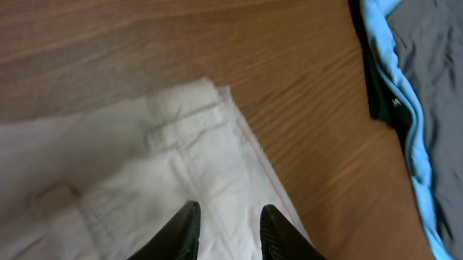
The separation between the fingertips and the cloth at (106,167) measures 118 millimetres.
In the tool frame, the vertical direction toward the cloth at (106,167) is down.
